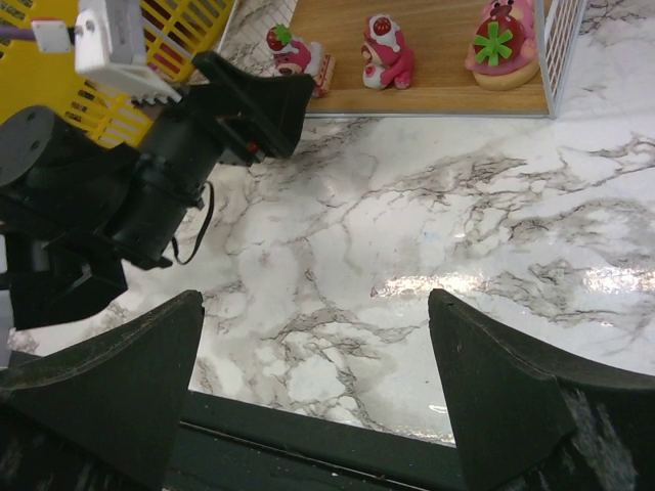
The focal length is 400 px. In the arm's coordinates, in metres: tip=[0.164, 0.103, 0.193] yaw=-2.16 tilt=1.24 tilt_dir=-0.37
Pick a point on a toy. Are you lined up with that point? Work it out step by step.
Toy: at (390, 56)
Where the gripper would land if it went straight down: (456, 335)
Offset right in the image: about -0.012 m
Offset up in the image: about 0.218 m
Image right, in the arm's axes = (cos(yaw), sin(yaw)) = (cos(-2.16), sin(-2.16)) = (-0.556, -0.831)
Image up, in the arm's axes = (-sin(yaw), cos(yaw)) = (0.831, -0.556)
Move = offset right * image right + offset up * image up = -0.012 * (-0.556, -0.831) + 0.218 * (0.831, -0.556) = (0.188, -0.111) m
New position = tip + move = (0.164, 0.103) + (0.188, -0.111) = (0.352, -0.008) m
Length of the move = sqrt(0.188^2 + (-0.111)^2) = 0.218 m
Lined up (within 0.02 m)? 0.218 >= 0.02, so no
